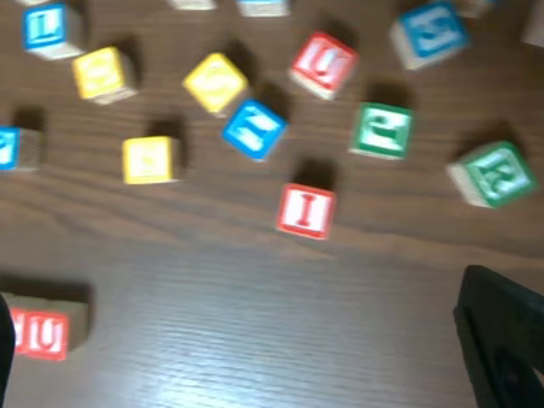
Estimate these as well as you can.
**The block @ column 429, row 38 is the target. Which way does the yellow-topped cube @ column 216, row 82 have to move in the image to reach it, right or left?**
Right

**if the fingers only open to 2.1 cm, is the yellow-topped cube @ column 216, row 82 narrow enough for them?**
No

